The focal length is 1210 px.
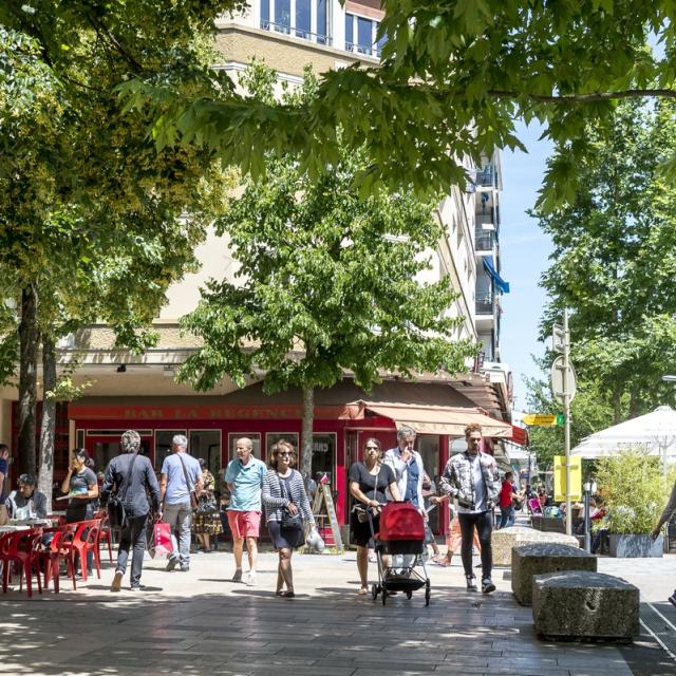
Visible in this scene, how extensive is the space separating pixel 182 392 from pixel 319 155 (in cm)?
2216

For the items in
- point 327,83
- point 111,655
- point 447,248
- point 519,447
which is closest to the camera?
point 327,83

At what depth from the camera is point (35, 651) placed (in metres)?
9.41

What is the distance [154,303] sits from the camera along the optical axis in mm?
19875

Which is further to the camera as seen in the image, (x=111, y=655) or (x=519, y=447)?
(x=519, y=447)

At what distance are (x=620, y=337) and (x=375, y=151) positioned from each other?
1135 inches

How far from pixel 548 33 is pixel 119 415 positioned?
23112 mm

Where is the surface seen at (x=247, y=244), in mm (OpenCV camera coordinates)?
(-1836, -1901, 24672)

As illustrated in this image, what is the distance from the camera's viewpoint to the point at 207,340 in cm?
2480

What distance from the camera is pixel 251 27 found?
30.8 metres

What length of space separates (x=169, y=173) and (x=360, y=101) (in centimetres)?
480

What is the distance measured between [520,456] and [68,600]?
51095mm

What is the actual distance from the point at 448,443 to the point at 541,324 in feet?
27.0

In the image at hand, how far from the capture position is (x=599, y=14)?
874cm

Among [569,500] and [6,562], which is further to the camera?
[569,500]

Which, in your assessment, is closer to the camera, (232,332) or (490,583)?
(490,583)

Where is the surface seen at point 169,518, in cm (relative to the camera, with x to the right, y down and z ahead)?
(-240, 256, 1727)

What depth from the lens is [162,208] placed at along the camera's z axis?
596 inches

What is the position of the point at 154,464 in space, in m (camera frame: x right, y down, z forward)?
(-4.58, 3.15, 30.30)

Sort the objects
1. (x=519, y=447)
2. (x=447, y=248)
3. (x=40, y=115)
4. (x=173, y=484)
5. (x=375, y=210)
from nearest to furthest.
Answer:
(x=40, y=115) → (x=173, y=484) → (x=375, y=210) → (x=447, y=248) → (x=519, y=447)

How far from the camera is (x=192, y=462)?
1738cm

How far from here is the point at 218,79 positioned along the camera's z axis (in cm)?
1212

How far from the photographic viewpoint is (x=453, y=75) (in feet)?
27.8
